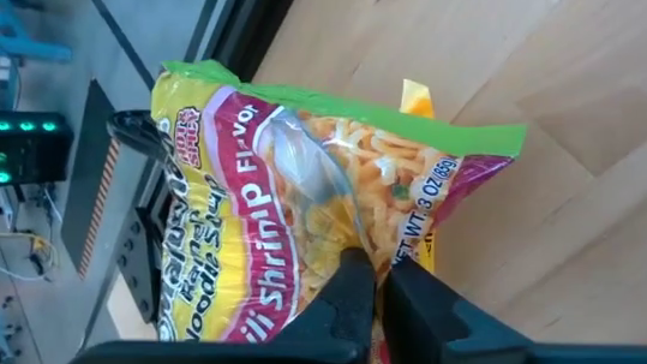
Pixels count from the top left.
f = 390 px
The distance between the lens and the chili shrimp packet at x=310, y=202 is 11.2 cm.
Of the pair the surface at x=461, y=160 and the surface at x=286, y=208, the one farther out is the surface at x=286, y=208.
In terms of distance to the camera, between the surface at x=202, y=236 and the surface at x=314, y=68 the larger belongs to the surface at x=314, y=68.
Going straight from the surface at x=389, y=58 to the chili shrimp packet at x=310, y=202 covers 7.0 cm.
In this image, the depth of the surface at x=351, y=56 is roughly 15.9 cm.
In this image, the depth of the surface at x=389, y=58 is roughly 14.8 cm.
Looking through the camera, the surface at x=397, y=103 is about 14.7 cm away.
